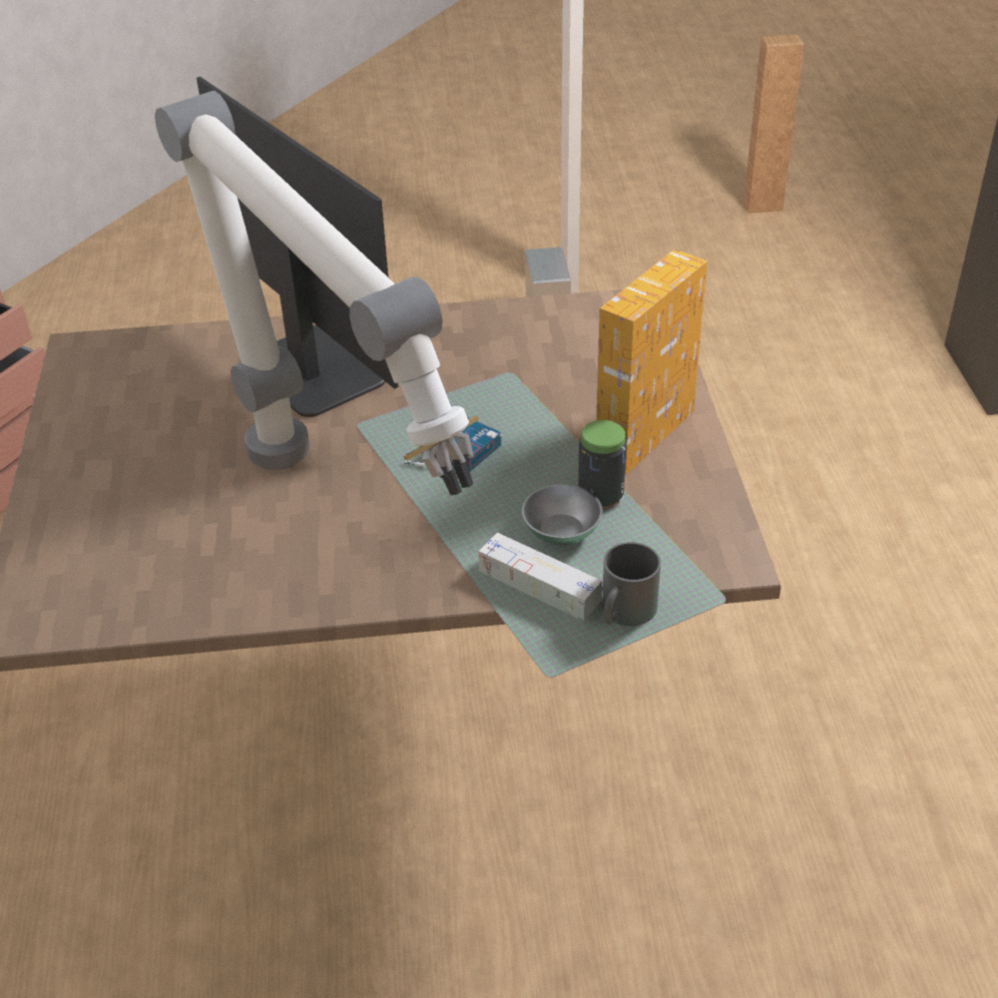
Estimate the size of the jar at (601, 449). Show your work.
Physical size: about 12.2 cm
Endpoints: (600, 502), (603, 420)
Apparent size = sqrt((603 - 600)^2 + (502 - 420)^2) = 82 px
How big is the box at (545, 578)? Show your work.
Physical size: about 18.4 cm
Endpoints: (480, 549), (598, 603)
Apparent size = sqrt((598 - 480)^2 + (603 - 549)^2) = 130 px
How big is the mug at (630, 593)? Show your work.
Physical size: about 11.3 cm
Endpoints: (629, 625), (632, 542)
Apparent size = sqrt((632 - 629)^2 + (625 - 542)^2) = 83 px
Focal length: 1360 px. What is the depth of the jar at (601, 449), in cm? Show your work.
Distance = focal length * physical size / apparent size = 1360 * 12.2 / 82 = 202.3 cm
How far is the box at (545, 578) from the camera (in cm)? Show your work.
Distance = focal length * physical size / apparent size = 1360 * 18.4 / 130 = 192.5 cm
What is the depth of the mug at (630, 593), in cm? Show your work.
Distance = focal length * physical size / apparent size = 1360 * 11.3 / 83 = 185.2 cm
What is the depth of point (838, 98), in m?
4.891
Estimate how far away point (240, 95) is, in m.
4.673
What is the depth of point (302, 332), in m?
2.215
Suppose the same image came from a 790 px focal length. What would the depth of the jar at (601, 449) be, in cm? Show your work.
Distance = focal length * physical size / apparent size = 790 * 12.2 / 82 = 117.5 cm
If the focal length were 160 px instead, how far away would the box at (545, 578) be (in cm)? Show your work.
Distance = focal length * physical size / apparent size = 160 * 18.4 / 130 = 22.6 cm
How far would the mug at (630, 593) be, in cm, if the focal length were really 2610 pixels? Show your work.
Distance = focal length * physical size / apparent size = 2610 * 11.3 / 83 = 355.3 cm
